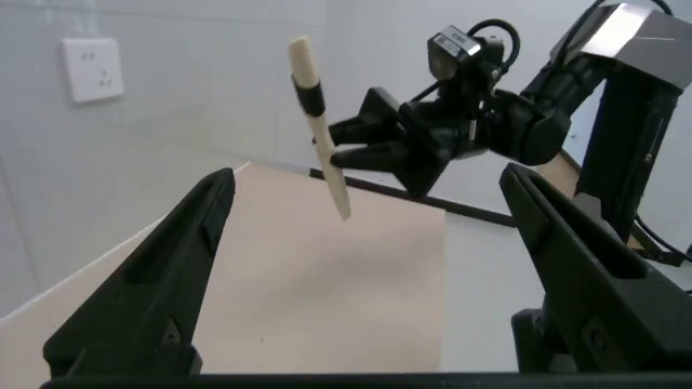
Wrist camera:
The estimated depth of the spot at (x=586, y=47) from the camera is 0.363 m.
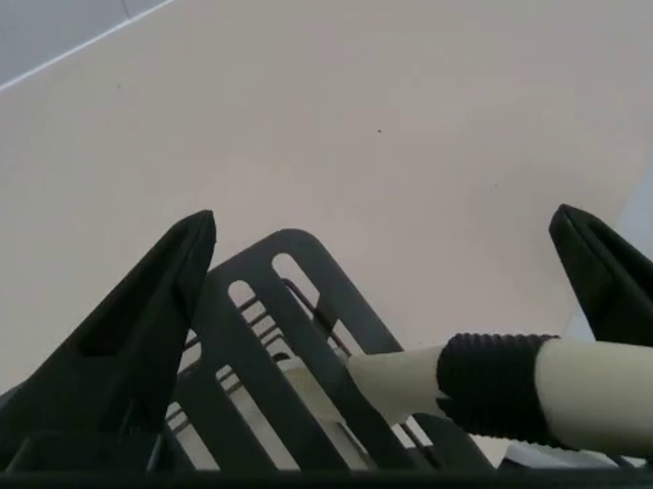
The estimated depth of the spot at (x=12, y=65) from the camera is 0.444 m.
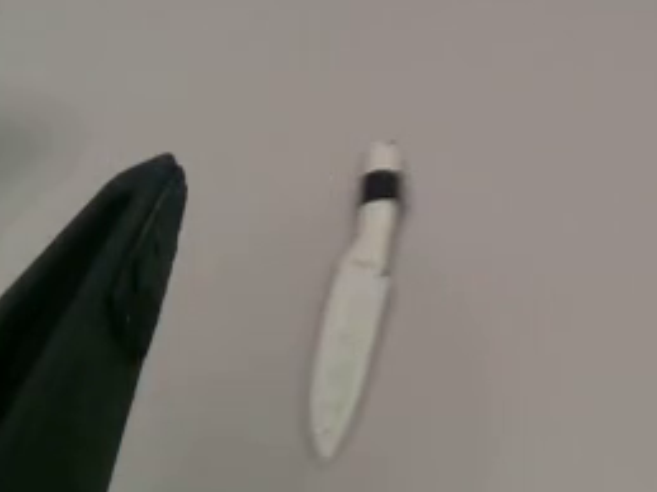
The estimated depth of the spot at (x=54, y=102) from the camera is 0.577 m.
